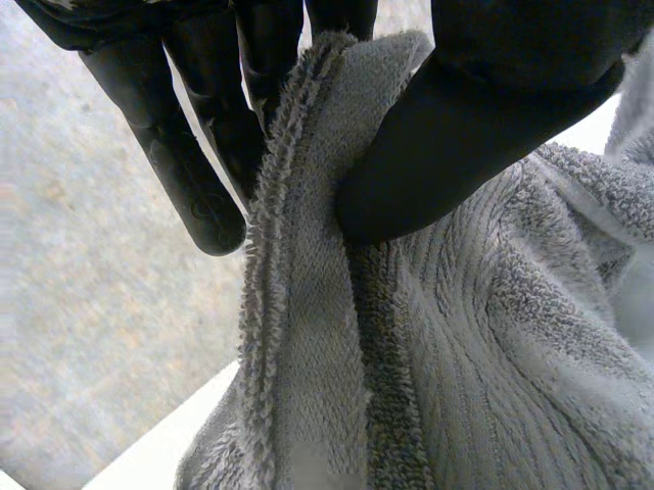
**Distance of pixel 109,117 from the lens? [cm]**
64.1 centimetres or so.

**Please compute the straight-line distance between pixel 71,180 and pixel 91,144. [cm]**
I get 6.5 centimetres.

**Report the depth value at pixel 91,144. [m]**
I'd estimate 0.633 metres.

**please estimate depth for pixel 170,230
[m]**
0.687 metres or so.

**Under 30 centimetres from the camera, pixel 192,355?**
No

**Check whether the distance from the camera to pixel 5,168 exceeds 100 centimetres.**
No

